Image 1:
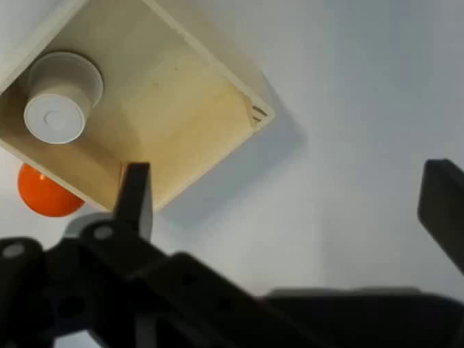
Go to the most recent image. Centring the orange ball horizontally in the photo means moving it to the right.
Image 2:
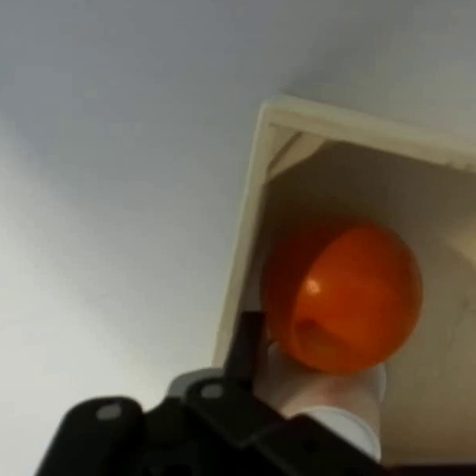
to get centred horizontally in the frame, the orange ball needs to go left.
